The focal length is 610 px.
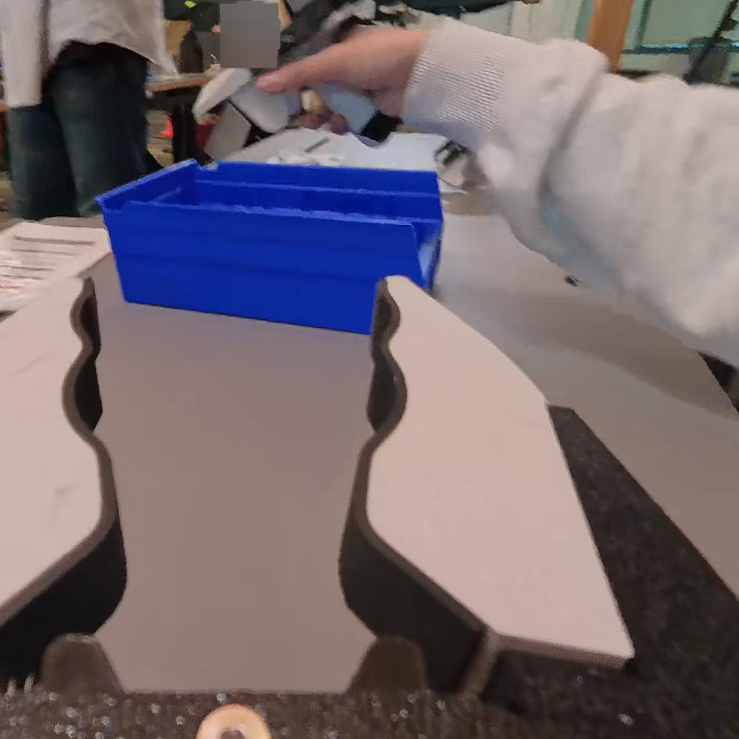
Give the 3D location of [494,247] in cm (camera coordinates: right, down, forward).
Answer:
(13.7, -15.2, 76.8)

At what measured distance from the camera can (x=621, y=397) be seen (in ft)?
1.54

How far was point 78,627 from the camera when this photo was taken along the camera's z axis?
0.07m

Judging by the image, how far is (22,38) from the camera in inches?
42.06

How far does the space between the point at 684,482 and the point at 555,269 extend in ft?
1.17

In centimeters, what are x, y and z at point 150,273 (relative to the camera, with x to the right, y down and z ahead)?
(-20.4, -9.1, 52.4)

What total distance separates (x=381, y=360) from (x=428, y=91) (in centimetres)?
37.9

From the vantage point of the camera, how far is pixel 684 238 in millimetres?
426

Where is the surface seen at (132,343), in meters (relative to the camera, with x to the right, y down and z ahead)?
(-0.201, -0.024, 0.478)

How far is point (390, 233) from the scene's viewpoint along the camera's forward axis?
46.6 centimetres

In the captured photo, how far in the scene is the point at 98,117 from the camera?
117.9cm

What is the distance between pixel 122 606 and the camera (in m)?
0.26

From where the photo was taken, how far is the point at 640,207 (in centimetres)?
42.7

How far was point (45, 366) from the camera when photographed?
0.288 feet
